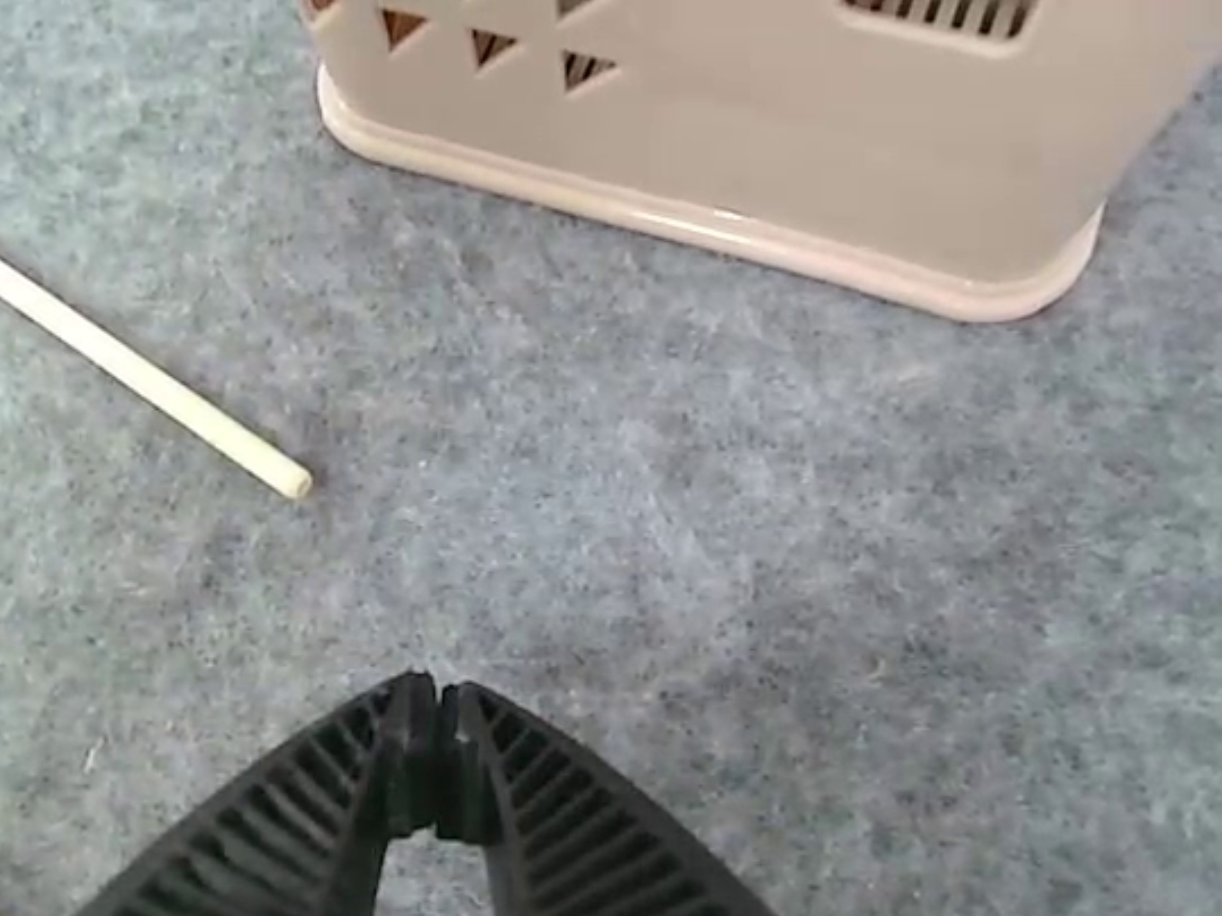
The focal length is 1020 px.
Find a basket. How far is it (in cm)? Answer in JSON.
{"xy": [724, 121], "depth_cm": 16.0}
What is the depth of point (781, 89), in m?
0.150
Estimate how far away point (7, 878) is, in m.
0.159
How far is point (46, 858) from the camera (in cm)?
16.0
